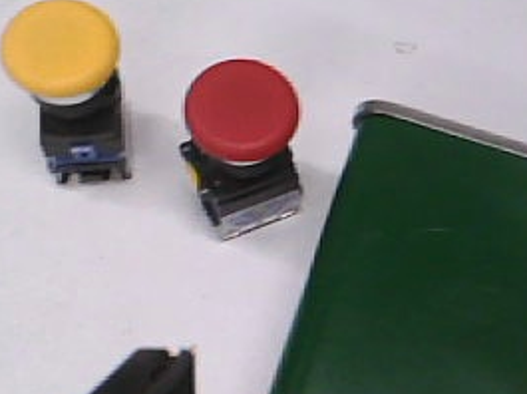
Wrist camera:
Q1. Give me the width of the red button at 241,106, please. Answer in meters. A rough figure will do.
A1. I'd estimate 0.04 meters.

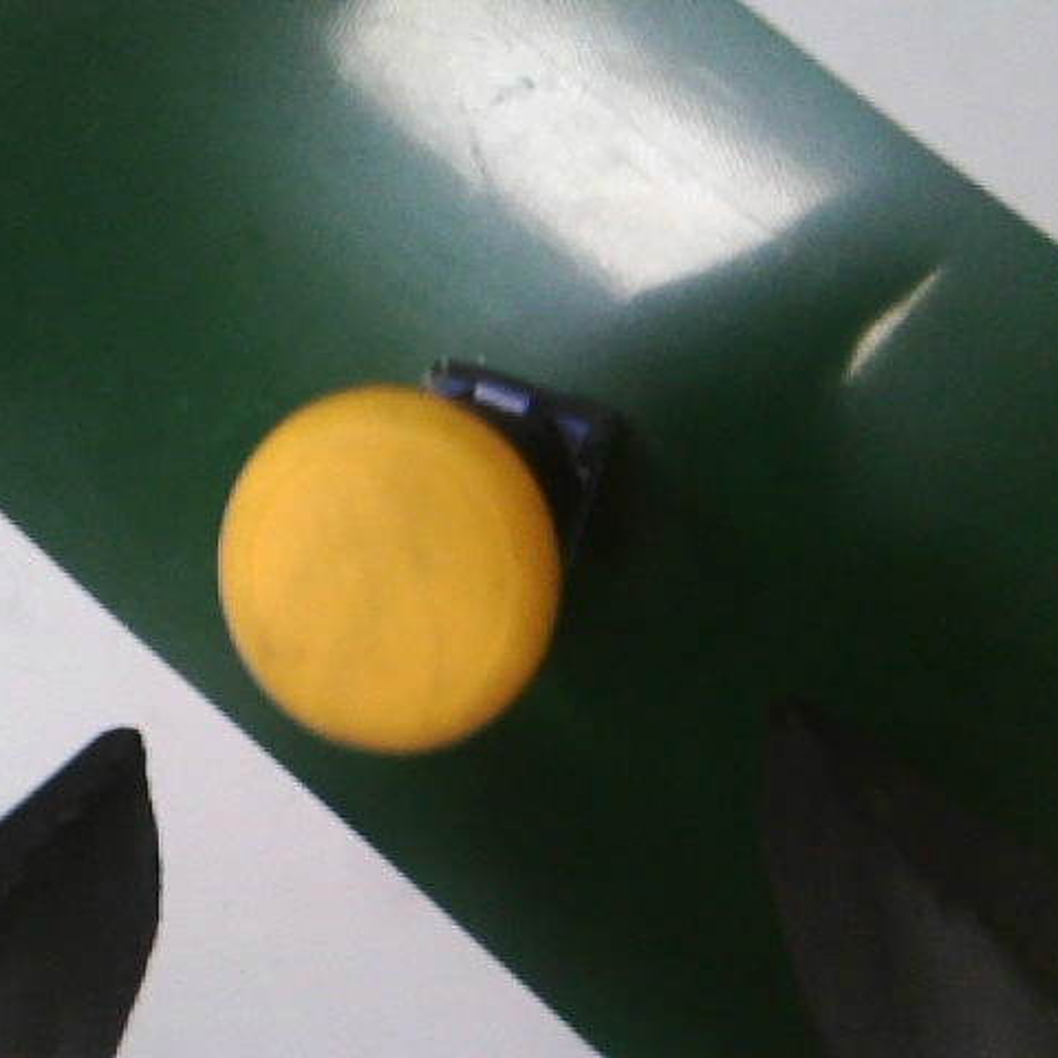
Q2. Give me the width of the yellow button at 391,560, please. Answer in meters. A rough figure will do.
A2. I'd estimate 0.04 meters.

